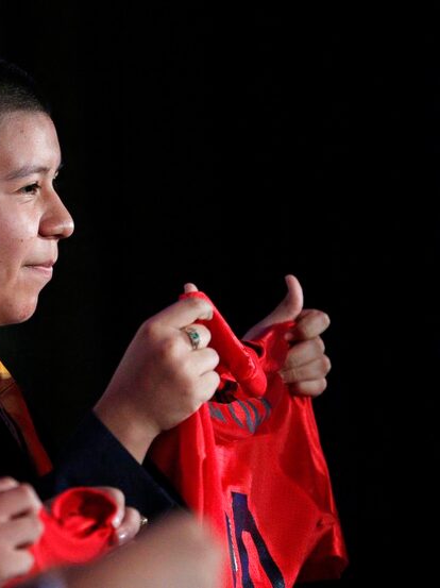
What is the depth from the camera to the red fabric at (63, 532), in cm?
376.6
